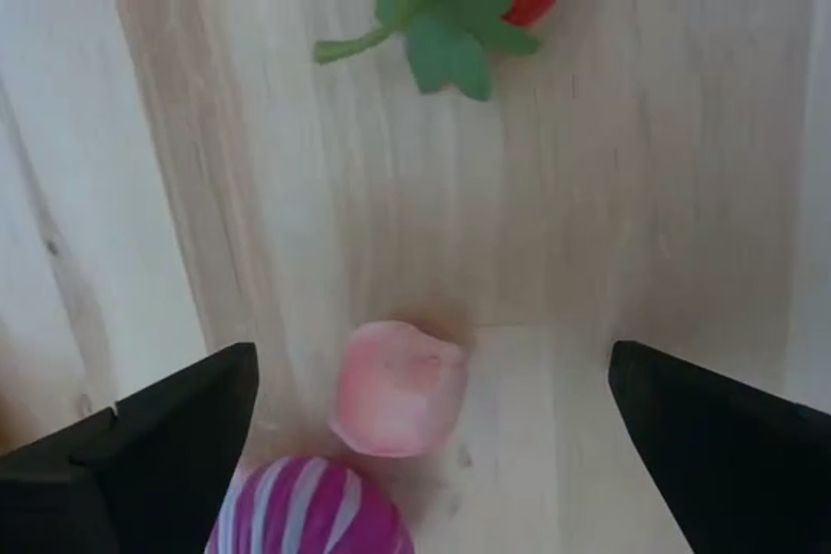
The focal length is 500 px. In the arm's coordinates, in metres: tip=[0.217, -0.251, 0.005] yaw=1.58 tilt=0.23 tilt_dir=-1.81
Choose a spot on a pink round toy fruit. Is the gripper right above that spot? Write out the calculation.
Pink round toy fruit: at (405, 376)
Where the gripper would land: (439, 368)
Offset right in the image ≈ -0.007 m
Offset up in the image ≈ 0.000 m
Image right, in the arm's axes = (cos(yaw), sin(yaw)) = (cos(1.58), sin(1.58)) = (-0.009, 1.000)
Image up, in the arm's axes = (-sin(yaw), cos(yaw)) = (-1.000, -0.009)
Move = offset right × image right + offset up × image up = -0.007 × (-0.009, 1.000) + 0.000 × (-1.000, -0.009) = (0.000, -0.007) m
Target = tip + move = (0.217, -0.251) + (0.000, -0.007) = (0.217, -0.258) m
Length of the move = √(0.000² + (-0.007)²) = 0.007 m
Lined up (within 0.02 m)? 0.007 < 0.02, so yes
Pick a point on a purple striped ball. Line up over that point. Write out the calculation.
Purple striped ball: at (305, 508)
Where the gripper would land: (439, 368)
Offset right in the image ≈ -0.028 m
Offset up in the image ≈ -0.032 m
Image right, in the arm's axes = (cos(yaw), sin(yaw)) = (cos(1.58), sin(1.58)) = (-0.009, 1.000)
Image up, in the arm's axes = (-sin(yaw), cos(yaw)) = (-1.000, -0.009)
Move = offset right × image right + offset up × image up = -0.028 × (-0.009, 1.000) + (-0.032) × (-1.000, -0.009) = (0.032, -0.028) m
Target = tip + move = (0.217, -0.251) + (0.032, -0.028) = (0.249, -0.279) m
Length of the move = √(0.032² + (-0.028)²) = 0.043 m
Already lined up (within 0.02 m)? 0.043 ≥ 0.02, so no
